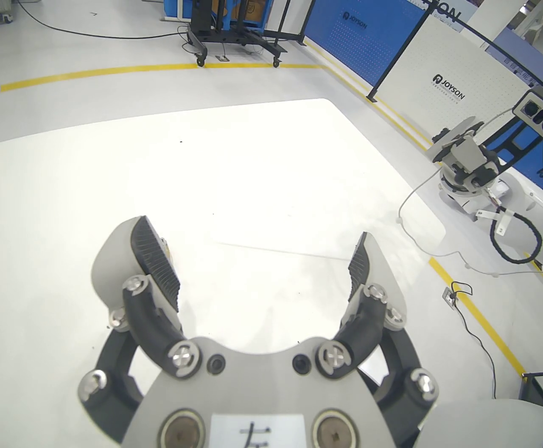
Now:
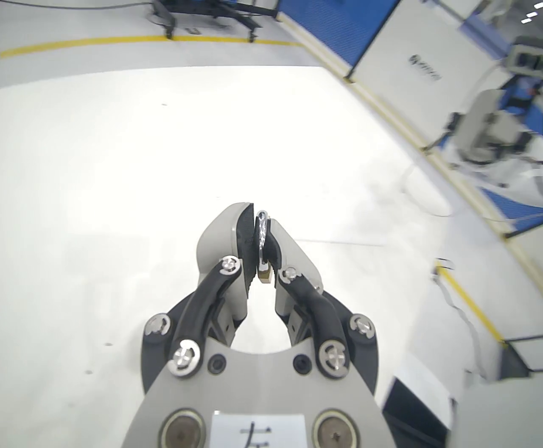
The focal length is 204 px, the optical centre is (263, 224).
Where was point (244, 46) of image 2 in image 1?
[269, 71]
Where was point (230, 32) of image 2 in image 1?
[256, 58]
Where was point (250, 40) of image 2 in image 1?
[275, 65]
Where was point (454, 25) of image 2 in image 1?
[481, 47]
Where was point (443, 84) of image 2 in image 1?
[468, 103]
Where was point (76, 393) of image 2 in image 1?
[100, 343]
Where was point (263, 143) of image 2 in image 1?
[259, 171]
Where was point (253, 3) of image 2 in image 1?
[279, 29]
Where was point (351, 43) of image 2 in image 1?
[373, 64]
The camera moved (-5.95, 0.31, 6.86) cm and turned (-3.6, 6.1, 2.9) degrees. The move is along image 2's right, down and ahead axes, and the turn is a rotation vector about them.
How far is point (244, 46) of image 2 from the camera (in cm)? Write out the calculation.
Same point in image 1: (269, 71)
Lens distortion: too large to triangulate
Depth ≈ 207.9 cm
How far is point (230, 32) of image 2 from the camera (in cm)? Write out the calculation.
Same point in image 1: (256, 58)
Lens distortion: too large to triangulate
Depth ≈ 213.6 cm
